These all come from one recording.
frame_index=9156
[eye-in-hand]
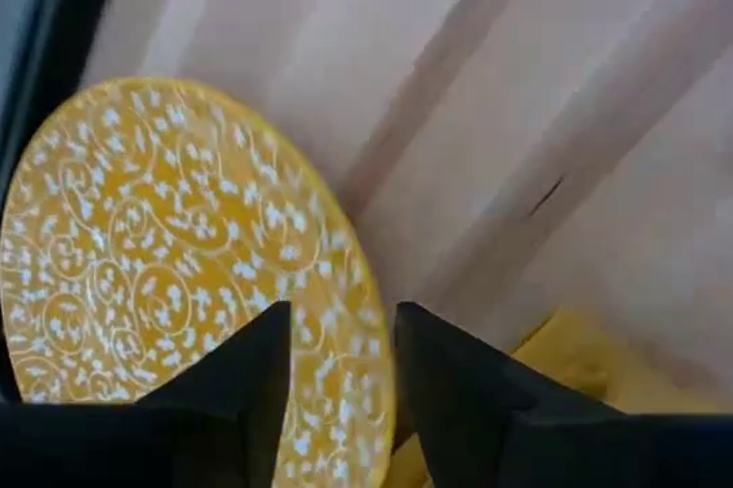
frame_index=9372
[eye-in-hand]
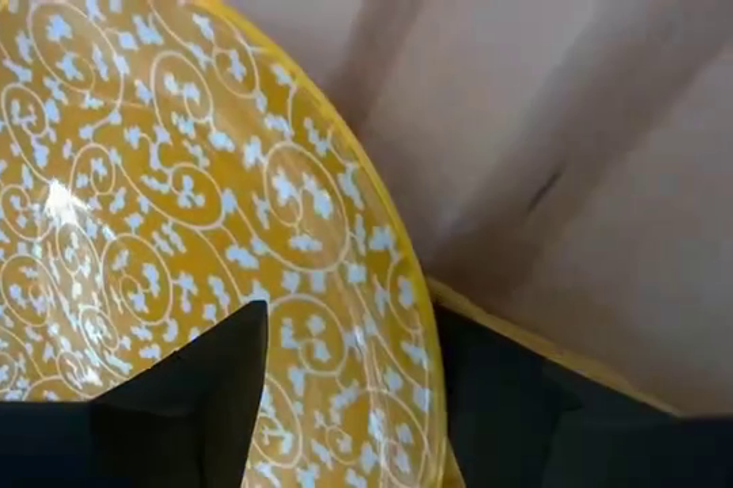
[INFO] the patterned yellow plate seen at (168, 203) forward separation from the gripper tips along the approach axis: 3.1 cm
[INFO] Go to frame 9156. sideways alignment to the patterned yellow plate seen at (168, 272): left by 7.1 cm
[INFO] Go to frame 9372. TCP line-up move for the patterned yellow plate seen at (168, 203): left by 5.1 cm, then up by 2.3 cm
